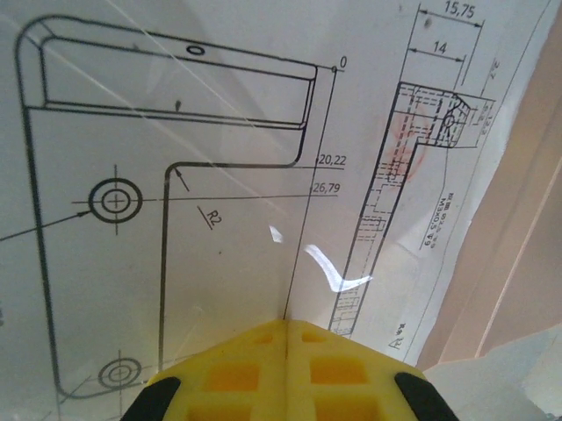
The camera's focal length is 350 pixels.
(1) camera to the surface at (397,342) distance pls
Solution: Roughly 0.126 meters from the viewpoint.
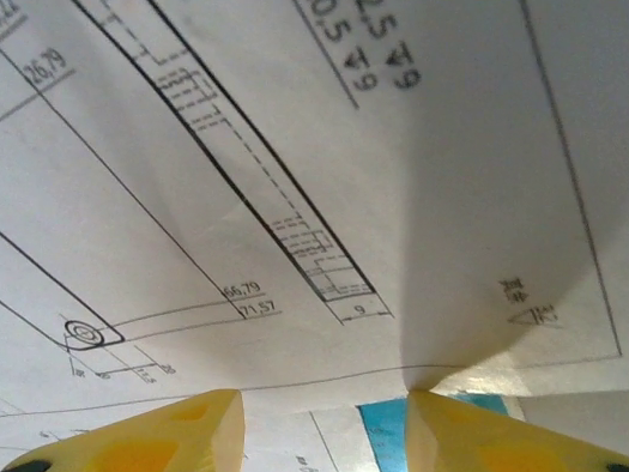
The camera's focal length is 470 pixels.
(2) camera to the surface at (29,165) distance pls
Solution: Roughly 0.067 meters from the viewpoint.
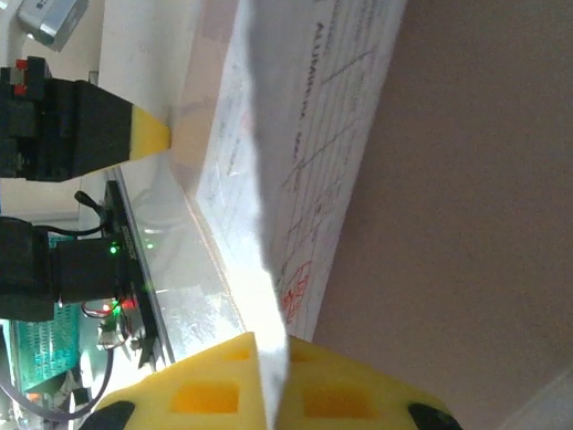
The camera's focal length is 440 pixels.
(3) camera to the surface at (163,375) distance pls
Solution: Roughly 0.071 meters from the viewpoint.
